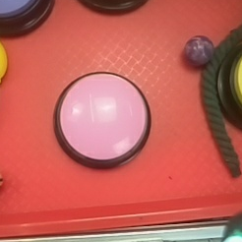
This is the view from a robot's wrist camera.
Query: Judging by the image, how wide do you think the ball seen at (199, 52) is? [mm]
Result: 27 mm
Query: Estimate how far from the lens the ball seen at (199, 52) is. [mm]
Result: 289 mm
